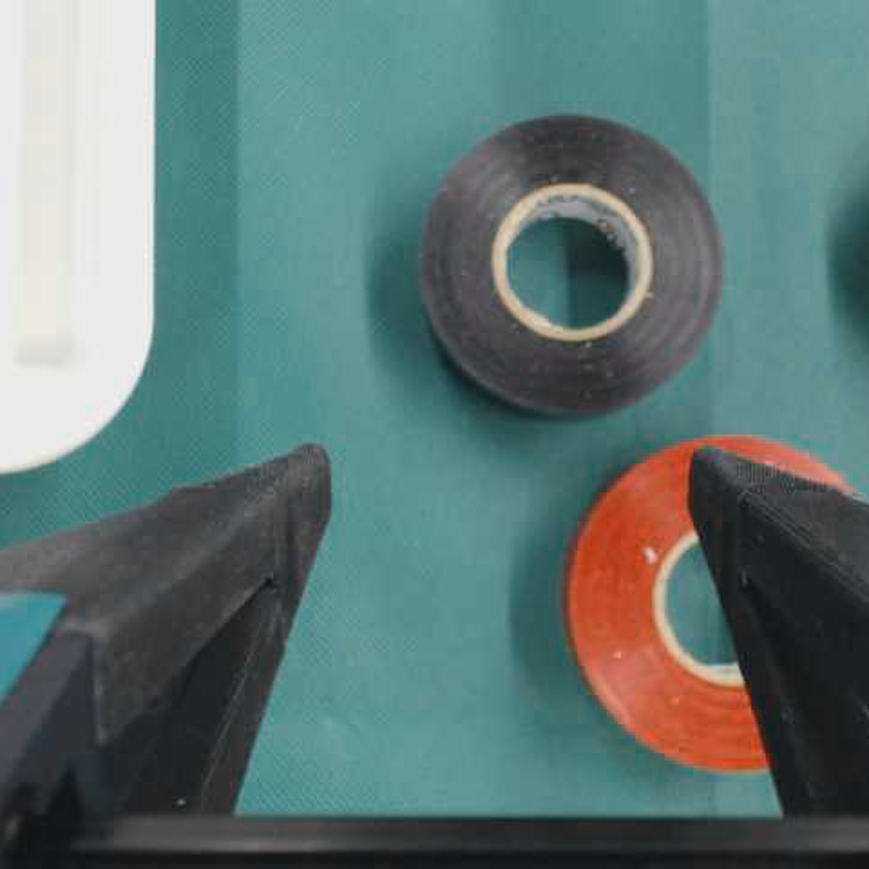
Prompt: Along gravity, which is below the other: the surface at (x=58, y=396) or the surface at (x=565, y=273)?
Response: The surface at (x=565, y=273)

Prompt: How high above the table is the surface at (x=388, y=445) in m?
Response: Approximately 0.000 meters

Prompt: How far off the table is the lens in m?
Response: Approximately 0.273 meters

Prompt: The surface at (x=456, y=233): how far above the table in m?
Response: Approximately 0.018 meters

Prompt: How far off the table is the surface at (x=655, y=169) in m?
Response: Approximately 0.019 meters

